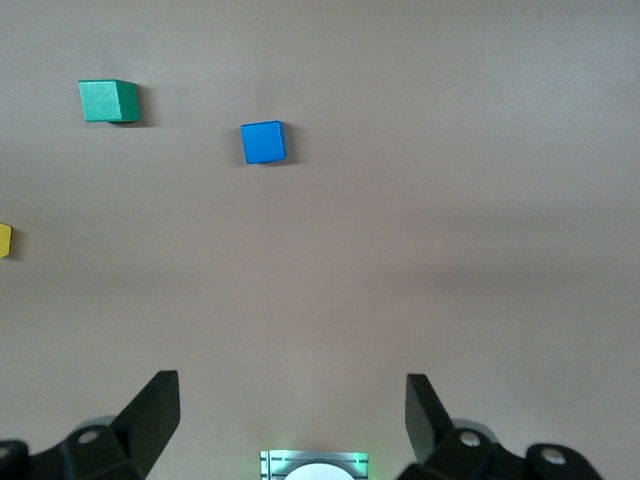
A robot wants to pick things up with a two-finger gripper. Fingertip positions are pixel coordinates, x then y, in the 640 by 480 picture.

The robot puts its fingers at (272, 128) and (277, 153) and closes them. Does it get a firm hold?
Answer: No

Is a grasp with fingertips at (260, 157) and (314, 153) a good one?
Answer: No

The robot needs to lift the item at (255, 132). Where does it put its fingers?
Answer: [[240, 145], [294, 138]]

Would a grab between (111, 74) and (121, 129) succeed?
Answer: Yes

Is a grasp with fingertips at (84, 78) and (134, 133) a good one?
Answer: Yes

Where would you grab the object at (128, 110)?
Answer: [[111, 67], [118, 135]]

